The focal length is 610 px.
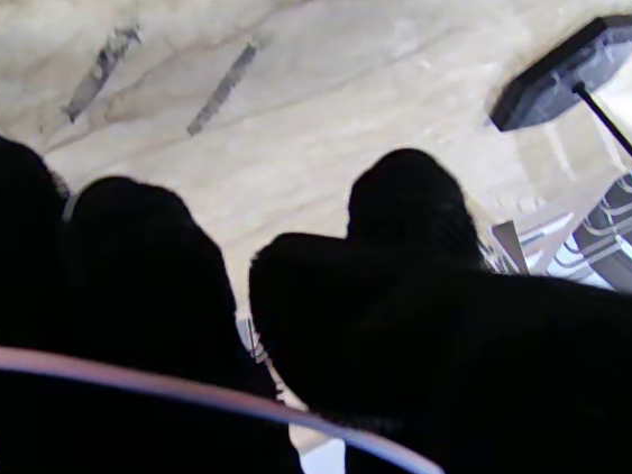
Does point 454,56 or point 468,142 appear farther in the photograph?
point 468,142

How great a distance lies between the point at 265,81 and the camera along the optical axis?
0.238 m

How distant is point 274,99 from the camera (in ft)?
0.828

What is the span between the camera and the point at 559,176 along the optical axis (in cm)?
69.3

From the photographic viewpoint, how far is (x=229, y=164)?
280 millimetres

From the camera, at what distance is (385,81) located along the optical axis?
0.949 feet

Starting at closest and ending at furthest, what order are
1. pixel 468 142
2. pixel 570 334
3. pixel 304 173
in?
pixel 570 334 → pixel 304 173 → pixel 468 142

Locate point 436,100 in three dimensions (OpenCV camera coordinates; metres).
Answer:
(0.063, -0.073, 0.340)

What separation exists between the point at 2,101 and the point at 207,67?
0.226 ft

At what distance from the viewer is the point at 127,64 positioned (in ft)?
0.624

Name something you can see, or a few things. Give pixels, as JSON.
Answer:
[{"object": "cable", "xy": [38, 359]}]

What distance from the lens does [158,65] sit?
0.650 feet

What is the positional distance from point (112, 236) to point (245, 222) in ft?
0.875

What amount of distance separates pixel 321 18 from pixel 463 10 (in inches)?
3.12

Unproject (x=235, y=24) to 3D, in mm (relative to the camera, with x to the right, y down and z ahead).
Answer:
(-27, -69, 201)

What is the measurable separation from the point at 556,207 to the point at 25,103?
782mm

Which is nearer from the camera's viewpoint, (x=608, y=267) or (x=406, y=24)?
(x=406, y=24)

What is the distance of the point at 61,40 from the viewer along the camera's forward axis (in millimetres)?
168
